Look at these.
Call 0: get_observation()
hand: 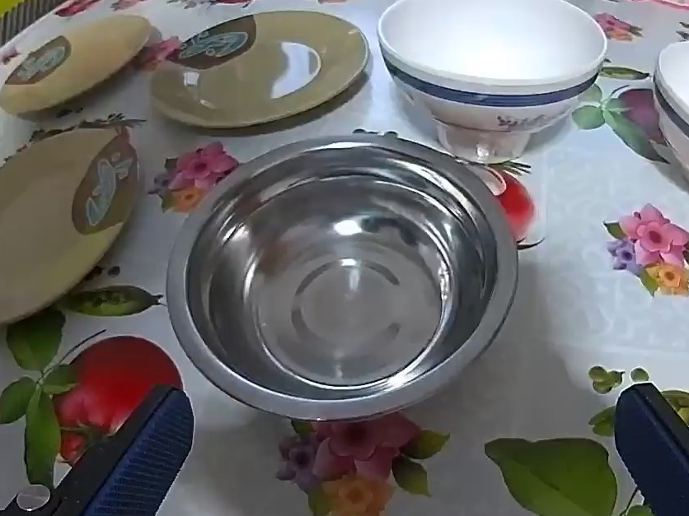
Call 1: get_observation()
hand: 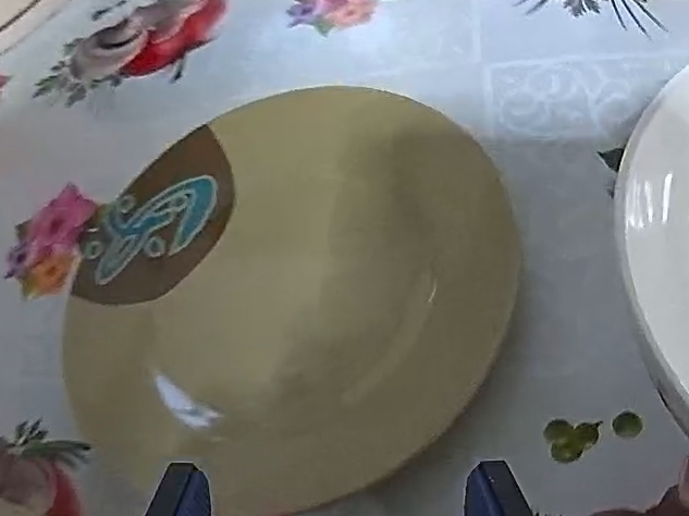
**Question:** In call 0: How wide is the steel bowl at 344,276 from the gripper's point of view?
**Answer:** 128 mm

